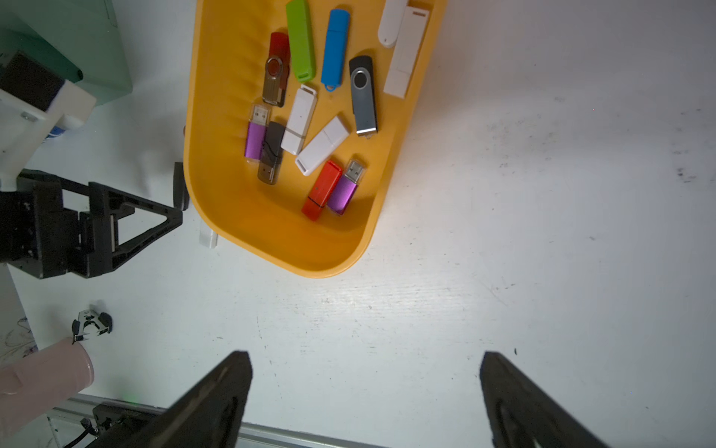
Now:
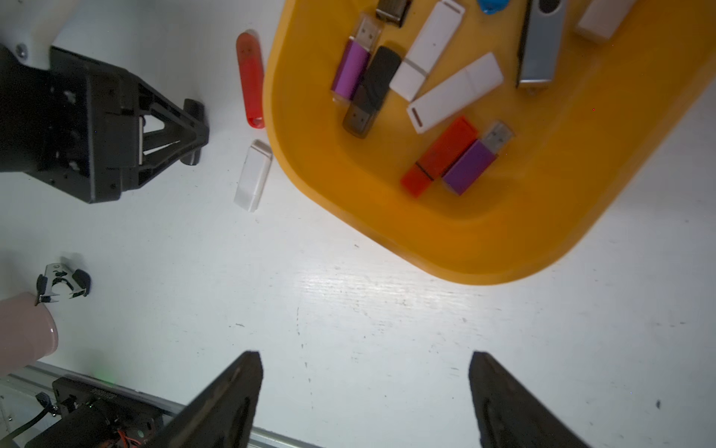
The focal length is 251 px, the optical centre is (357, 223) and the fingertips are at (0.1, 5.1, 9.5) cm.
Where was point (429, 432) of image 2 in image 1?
[367, 404]
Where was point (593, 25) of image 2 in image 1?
[391, 91]
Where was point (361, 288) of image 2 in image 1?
[296, 294]
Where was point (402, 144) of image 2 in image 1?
[298, 184]
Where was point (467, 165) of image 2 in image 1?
[340, 192]
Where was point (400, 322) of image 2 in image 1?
[328, 316]
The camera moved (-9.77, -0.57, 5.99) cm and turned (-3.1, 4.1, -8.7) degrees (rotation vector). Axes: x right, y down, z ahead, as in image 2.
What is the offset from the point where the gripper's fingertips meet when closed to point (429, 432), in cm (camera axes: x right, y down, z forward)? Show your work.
In image 1: (367, 404)
Lens distortion: small
With the camera's turn undone = (367, 404) rotated by (3.1, -4.1, 8.7) degrees = (323, 383)
Shift in x = 323 - 429 = -106 px
Pixels from centre = 323 - 357 = -34 px
Depth = (focal length * move right - pixels from centre * move ahead) / shift = (251 * (-9.77) - (-34) * 5.99) / (-106) = (-2452.27 - (-203.66)) / (-106) = -2248.61 / (-106) = 21.2 cm
Right of the camera ≈ 6.1 cm
Down from the camera ≈ 16.5 cm
Offset = (right, down, depth) - fingertips = (6.1, 16.5, 21.2) - (0.1, 5.1, 9.5) = (6.0, 11.4, 11.7) cm
Between the fingers? no
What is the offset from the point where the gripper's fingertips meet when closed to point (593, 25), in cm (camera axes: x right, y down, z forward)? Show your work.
In image 1: (391, 91)
Lens distortion: small
With the camera's turn undone = (391, 91) rotated by (3.1, -4.1, 8.7) degrees = (395, 80)
Shift in x = 395 - 593 = -198 px
Pixels from centre = 395 - 357 = 38 px
Depth = (focal length * move right - pixels from centre * move ahead) / shift = (251 * (-9.77) - 38 * 5.99) / (-198) = (-2452.27 - 227.62) / (-198) = -2679.89 / (-198) = 13.5 cm
Right of the camera ≈ 12.8 cm
Down from the camera ≈ -9.9 cm
Offset = (right, down, depth) - fingertips = (12.8, -9.9, 13.5) - (0.1, 5.1, 9.5) = (12.7, -15.0, 4.0) cm
Between the fingers? no
